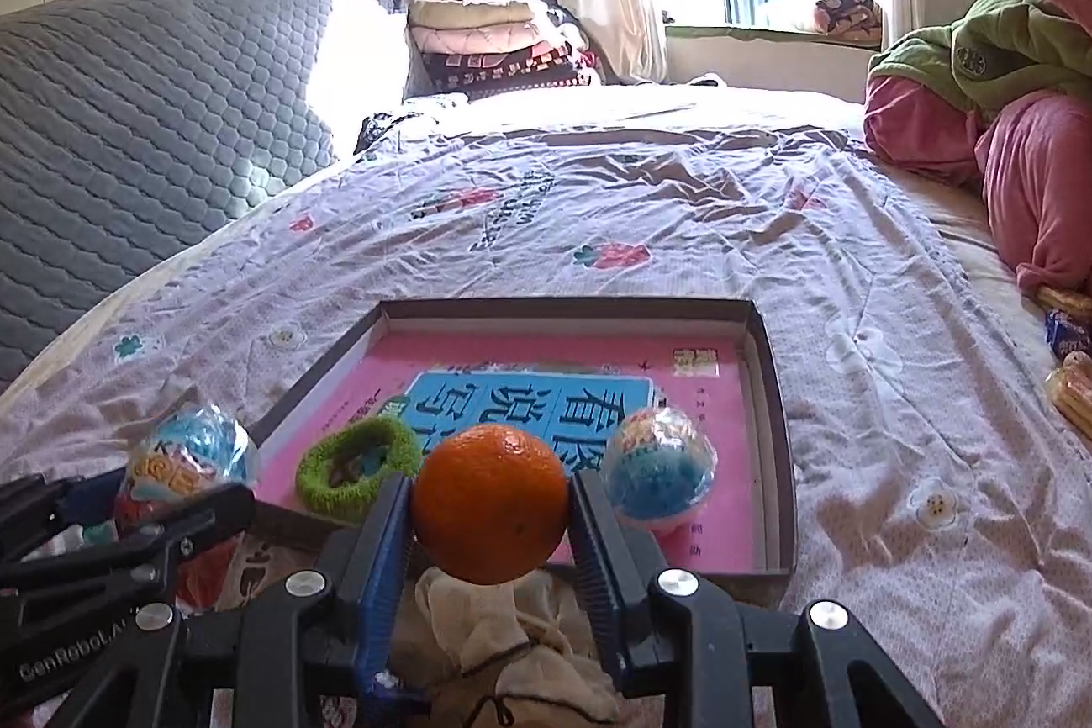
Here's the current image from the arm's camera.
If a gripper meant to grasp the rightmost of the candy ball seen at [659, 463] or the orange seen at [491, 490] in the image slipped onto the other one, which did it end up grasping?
The orange
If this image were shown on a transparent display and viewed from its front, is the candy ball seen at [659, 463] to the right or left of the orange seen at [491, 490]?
Right
